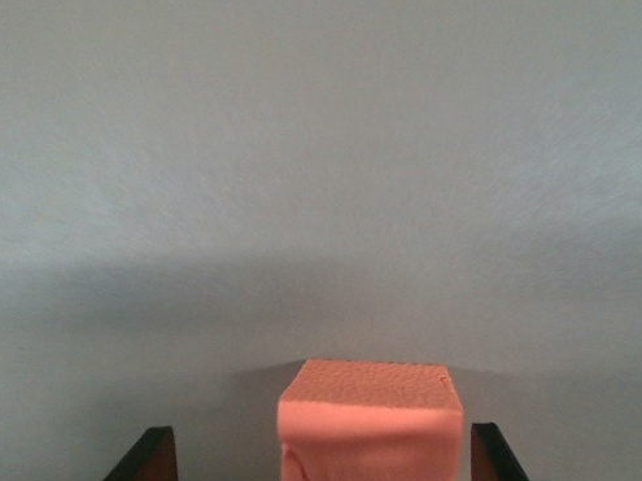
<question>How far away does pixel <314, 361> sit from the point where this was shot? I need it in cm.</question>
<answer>approx. 19.2 cm</answer>
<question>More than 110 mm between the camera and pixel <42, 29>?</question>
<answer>yes</answer>
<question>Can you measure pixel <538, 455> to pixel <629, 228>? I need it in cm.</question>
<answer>approx. 9.4 cm</answer>
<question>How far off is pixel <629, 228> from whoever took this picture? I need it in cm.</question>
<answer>approx. 18.0 cm</answer>
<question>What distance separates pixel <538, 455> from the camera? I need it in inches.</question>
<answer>approx. 7.4 in</answer>
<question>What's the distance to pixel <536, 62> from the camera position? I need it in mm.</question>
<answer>approx. 186 mm</answer>
